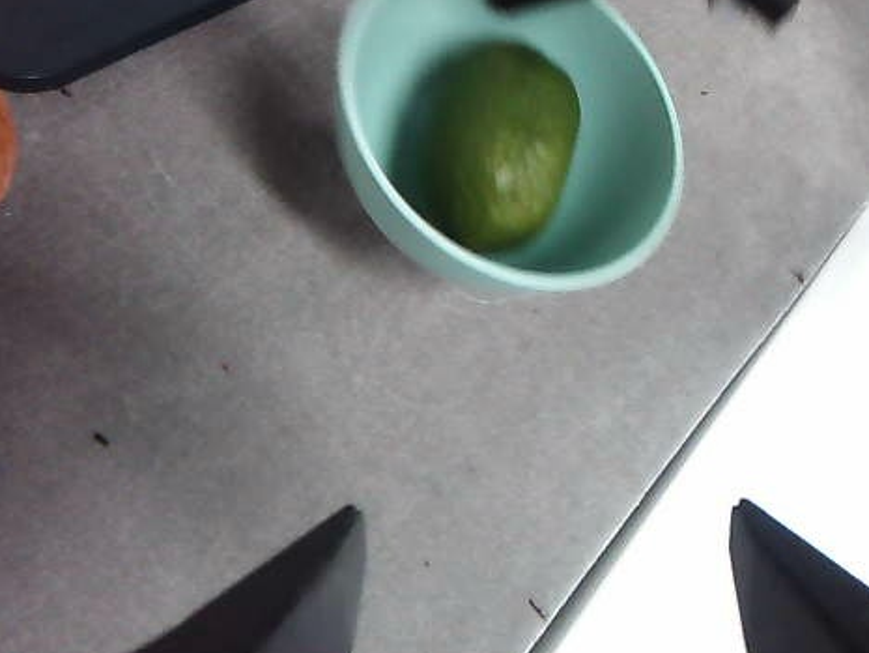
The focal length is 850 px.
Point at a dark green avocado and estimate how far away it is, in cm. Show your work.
Pixel: (505, 145)
Endpoints: (430, 132), (568, 164)
Apparent size = sqrt((568 - 430)^2 + (164 - 132)^2) = 142 px
Real size: about 5.1 cm
Distance = focal length * real size / apparent size = 850 * 5.1 / 142 = 30.5 cm
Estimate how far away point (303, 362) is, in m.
0.30
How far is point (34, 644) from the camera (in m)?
0.24
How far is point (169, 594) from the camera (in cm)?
26.3
